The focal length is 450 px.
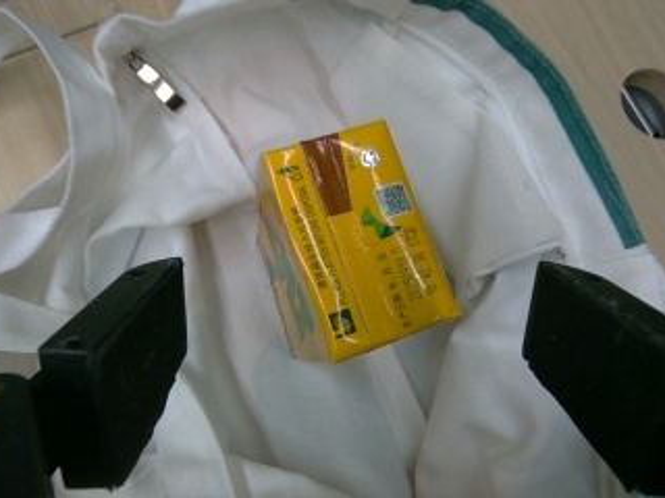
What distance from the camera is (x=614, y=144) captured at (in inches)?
10.90

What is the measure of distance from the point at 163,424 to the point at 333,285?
0.351 ft

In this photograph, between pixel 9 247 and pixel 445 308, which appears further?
pixel 9 247

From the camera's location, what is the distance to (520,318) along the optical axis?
0.645 feet

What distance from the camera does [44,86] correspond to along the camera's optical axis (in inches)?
9.25

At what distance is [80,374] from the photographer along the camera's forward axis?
0.200ft

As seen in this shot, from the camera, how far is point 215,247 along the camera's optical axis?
230 mm

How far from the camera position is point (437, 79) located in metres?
0.22

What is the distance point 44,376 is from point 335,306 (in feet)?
0.24

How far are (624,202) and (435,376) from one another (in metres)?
0.12

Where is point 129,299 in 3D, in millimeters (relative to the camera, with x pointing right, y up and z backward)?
(-35, -9, -76)

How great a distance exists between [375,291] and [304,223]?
27mm

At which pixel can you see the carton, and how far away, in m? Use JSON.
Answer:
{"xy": [350, 239], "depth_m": 0.127}

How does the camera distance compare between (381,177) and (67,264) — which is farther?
(67,264)

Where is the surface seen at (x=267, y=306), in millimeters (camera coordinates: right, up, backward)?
(-33, -29, -228)

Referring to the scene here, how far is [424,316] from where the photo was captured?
12.7cm

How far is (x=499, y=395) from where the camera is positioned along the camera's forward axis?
7.47 inches

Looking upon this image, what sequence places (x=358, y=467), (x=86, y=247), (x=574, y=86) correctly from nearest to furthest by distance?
(x=86, y=247)
(x=358, y=467)
(x=574, y=86)
